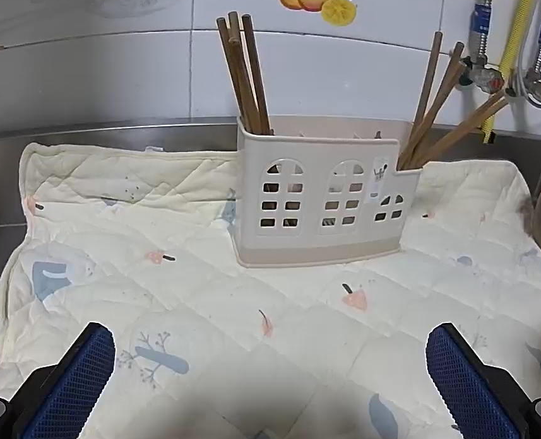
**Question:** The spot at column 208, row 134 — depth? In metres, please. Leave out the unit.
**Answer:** 0.443

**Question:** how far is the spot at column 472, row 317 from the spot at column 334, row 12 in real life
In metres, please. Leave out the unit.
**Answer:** 0.383

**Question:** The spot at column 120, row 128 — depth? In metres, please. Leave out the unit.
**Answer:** 0.416

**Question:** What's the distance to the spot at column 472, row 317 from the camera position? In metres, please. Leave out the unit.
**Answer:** 0.349

